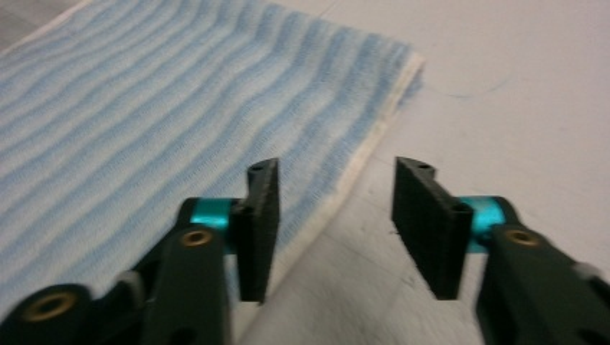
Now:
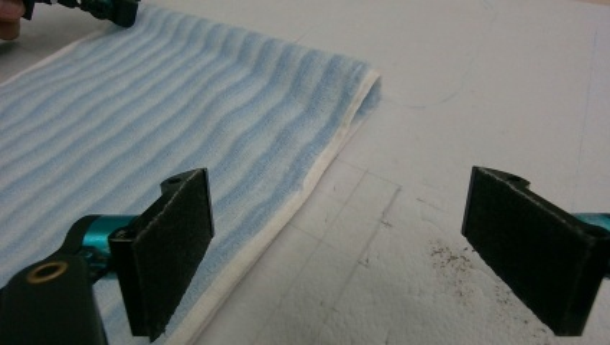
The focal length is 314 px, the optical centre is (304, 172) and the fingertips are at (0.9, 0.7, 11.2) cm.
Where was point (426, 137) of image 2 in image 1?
[474, 133]
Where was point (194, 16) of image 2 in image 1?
out of view
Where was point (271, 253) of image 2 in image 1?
[303, 267]
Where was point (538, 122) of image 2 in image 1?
[604, 118]
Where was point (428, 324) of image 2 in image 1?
out of view
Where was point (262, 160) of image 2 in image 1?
[289, 156]
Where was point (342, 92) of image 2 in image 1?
[379, 78]
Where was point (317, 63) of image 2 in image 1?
[349, 43]
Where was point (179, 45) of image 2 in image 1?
[188, 16]
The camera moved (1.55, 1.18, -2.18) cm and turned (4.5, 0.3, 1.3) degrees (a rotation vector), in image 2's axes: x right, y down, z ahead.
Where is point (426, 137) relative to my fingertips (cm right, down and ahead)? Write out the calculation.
Match in image 1: (474, 133)
Lens distortion: small
Without the rotation = (474, 133) rotated by (-4.5, -0.3, -1.3) degrees = (470, 154)
Parallax in x = 470 − 426 = 44 px
Pixels from centre = 470 − 304 = 166 px
Depth = (focal length × move right − pixels from centre × move ahead) ÷ parallax = (314 × 1.55 − 166 × (-2.18)) ÷ 44 = (486.7 − (-361.88)) ÷ 44 = 848.58 ÷ 44 = 19.3 cm
Right of the camera = (x − centre x) × depth ÷ focal length = (426 − 304) × 19.3 ÷ 314 = 7.5 cm
Down from the camera = (y − centre y) × depth ÷ focal length = (137 − 172) × 19.3 ÷ 314 = -2.2 cm
From the fingertips = (right, down, depth) − fingertips = (7.5, -2.2, 19.3) − (0.9, 0.7, 11.2) = (6.6, -2.9, 8.1) cm
Between the fingers? no
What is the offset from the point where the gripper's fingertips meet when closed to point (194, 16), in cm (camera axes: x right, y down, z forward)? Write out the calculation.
Match in image 1: out of view, so can't triangulate
Estimated depth ≈ 28.2 cm
Right of the camera = (x − centre x) × depth ÷ focal length = (194 − 304) × 28.2 ÷ 314 = -9.9 cm
Down from the camera = (y − centre y) × depth ÷ focal length = (16 − 172) × 28.2 ÷ 314 = -14.0 cm
From the fingertips = (right, down, depth) − fingertips = (-9.9, -14.0, 28.2) − (0.9, 0.7, 11.2) = (-10.8, -14.7, 17.0) cm
Between the fingers? no
